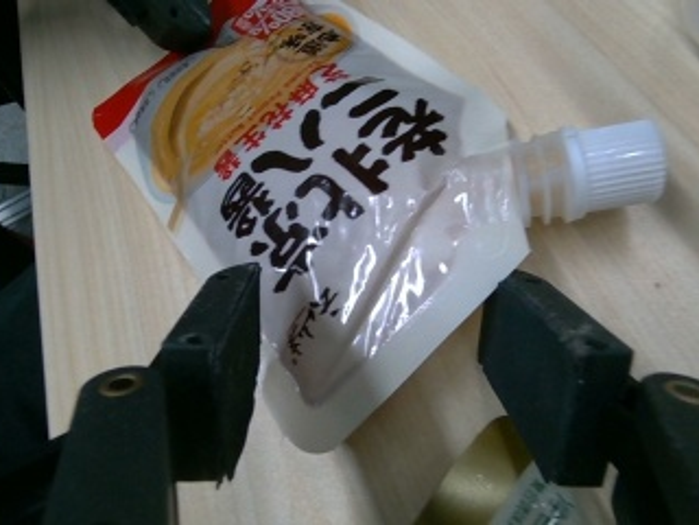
Query: The point at [433, 274] is how far from the camera?
a) 2.2 in
b) 4.0 in
c) 1.2 in
Result: b
Query: How far does the camera sit from the point at [553, 469]?
a) 4.1 in
b) 2.7 in
Result: b
Query: For this image, is the cap at [617, 165] less than 3 in away from the camera?
a) Yes
b) No
Result: b
